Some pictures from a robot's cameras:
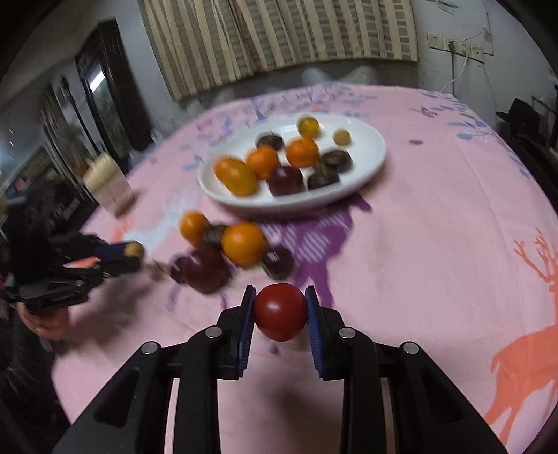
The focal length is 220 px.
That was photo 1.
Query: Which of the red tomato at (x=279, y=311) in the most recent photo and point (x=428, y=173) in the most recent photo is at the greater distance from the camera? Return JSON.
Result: {"value": "point (x=428, y=173) in the most recent photo"}
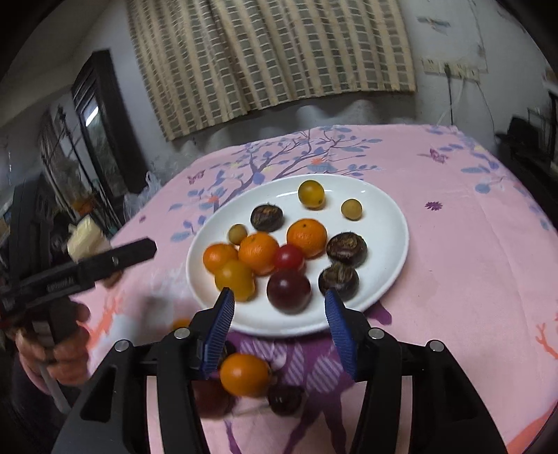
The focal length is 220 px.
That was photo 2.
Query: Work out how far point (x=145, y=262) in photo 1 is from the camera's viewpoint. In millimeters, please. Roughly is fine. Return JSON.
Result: {"value_mm": 238}
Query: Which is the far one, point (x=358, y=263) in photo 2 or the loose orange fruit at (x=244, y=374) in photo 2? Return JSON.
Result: {"value": "point (x=358, y=263) in photo 2"}
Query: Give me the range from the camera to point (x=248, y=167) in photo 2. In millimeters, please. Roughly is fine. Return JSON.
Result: {"value_mm": 491}
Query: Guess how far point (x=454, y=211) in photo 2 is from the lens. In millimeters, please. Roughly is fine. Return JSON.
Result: {"value_mm": 215}
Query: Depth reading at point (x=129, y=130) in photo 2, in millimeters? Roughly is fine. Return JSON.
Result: {"value_mm": 1154}
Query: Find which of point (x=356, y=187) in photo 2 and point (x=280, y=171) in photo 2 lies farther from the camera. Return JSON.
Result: {"value": "point (x=280, y=171) in photo 2"}
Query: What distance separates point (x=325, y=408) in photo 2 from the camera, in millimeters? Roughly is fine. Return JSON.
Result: {"value_mm": 119}
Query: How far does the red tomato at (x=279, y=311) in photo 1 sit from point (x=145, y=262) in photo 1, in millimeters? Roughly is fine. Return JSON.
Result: {"value_mm": 222}
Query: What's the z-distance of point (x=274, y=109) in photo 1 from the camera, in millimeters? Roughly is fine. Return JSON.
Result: {"value_mm": 492}
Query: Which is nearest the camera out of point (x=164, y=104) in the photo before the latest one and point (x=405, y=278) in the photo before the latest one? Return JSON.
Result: {"value": "point (x=405, y=278) in the photo before the latest one"}
